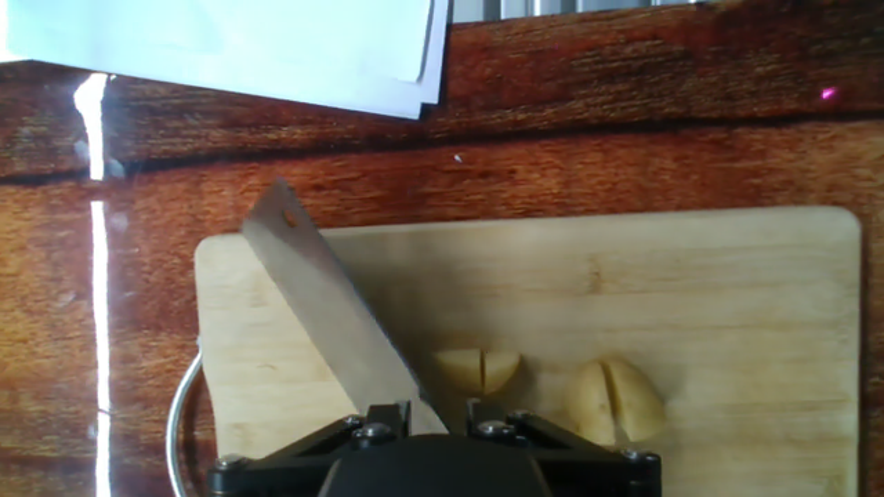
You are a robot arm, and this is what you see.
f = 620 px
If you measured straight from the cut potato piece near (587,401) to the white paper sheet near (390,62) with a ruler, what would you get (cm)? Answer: Somewhere around 19.6 centimetres.
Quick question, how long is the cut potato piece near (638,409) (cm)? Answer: It's about 3.5 centimetres long.
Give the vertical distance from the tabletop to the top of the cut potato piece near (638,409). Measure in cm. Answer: It reaches 4.3 centimetres.
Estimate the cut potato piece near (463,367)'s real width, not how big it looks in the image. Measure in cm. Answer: Around 2.0 centimetres across.
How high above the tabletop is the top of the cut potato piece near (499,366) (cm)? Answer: It reaches 2.2 centimetres.
